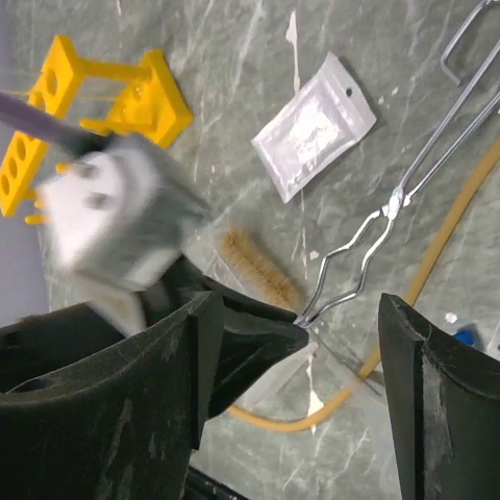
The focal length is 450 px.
### How much farther forward along the tool axis is the yellow holed rack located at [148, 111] than the fingertips, in centimeters? Answer in JSON.
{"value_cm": 28.5}

### Which way should I jog the tool to line it up with the yellow holed rack, left or right? Answer in JSON.
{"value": "left"}

